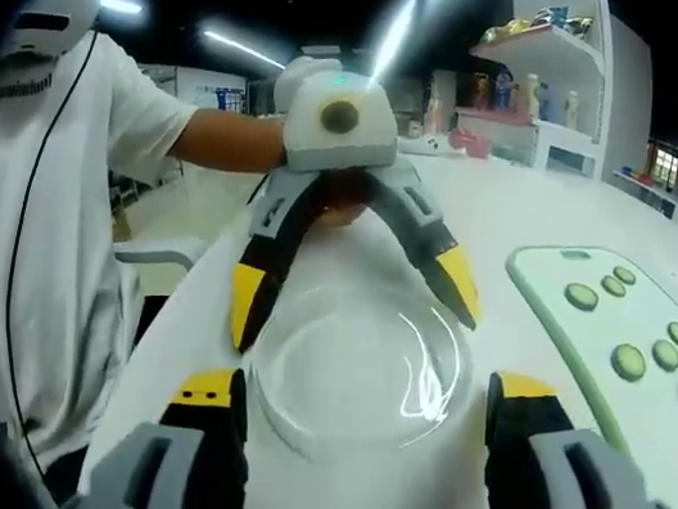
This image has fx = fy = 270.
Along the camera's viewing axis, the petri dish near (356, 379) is 12.5 cm out.
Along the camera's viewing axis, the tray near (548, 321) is 13.9 cm out.
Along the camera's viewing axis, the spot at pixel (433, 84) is 505.2 cm out.
